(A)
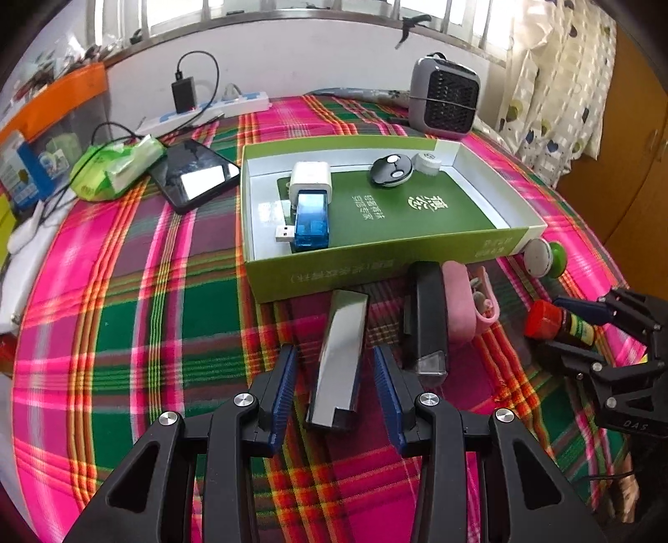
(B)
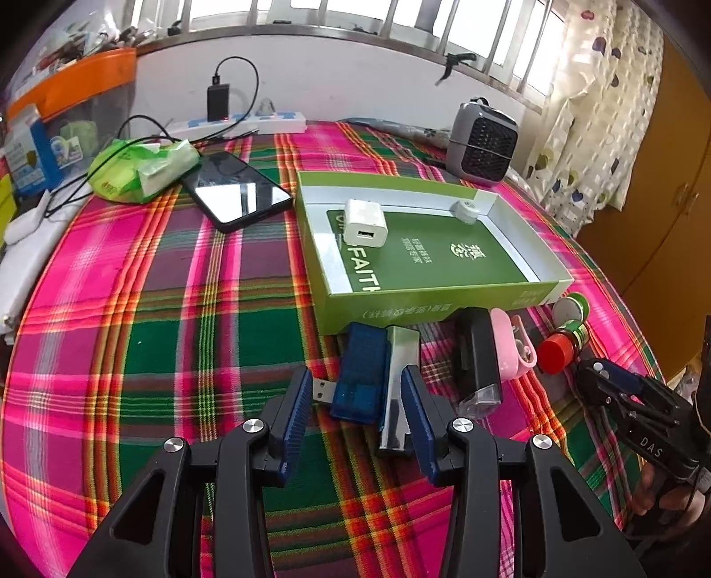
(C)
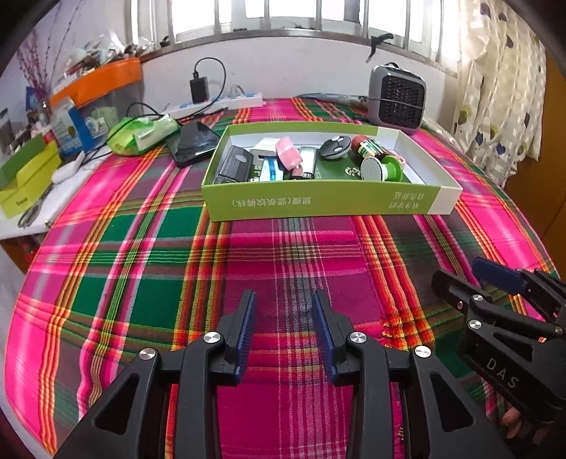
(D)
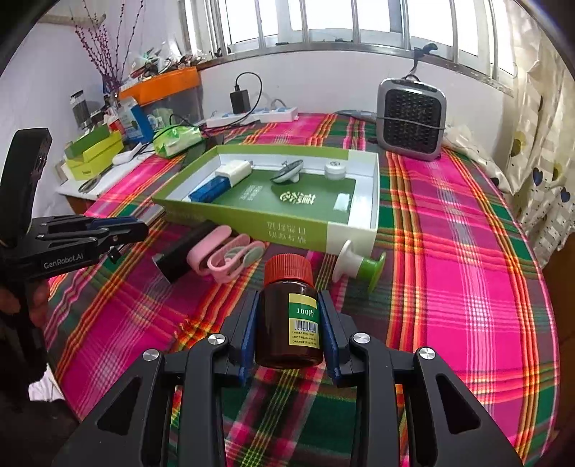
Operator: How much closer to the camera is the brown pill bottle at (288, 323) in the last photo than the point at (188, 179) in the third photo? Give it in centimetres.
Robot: 13.1 centimeters
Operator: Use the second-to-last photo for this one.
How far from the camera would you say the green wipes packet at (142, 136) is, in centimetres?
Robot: about 25.4 centimeters
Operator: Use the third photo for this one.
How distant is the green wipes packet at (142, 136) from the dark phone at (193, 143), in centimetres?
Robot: about 9.1 centimeters
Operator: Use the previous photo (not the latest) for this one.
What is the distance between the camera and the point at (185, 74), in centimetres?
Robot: about 44.3 centimeters
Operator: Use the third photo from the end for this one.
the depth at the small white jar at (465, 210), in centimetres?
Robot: about 26.6 centimeters
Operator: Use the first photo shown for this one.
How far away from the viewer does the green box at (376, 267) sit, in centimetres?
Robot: about 14.2 centimeters
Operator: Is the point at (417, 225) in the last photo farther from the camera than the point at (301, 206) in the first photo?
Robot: yep
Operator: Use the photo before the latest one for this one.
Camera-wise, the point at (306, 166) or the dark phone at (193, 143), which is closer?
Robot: the point at (306, 166)
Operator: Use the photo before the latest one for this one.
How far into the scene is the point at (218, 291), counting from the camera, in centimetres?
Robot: about 13.1 centimeters
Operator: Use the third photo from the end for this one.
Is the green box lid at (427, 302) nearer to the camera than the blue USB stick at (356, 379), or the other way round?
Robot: the blue USB stick
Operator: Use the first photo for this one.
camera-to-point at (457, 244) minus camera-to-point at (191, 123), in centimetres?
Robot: about -18.3 centimeters
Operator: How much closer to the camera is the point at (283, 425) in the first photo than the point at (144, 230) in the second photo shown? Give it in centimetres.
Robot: 10.8 centimeters
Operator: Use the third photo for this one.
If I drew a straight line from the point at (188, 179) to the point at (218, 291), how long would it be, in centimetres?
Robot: about 14.7 centimeters
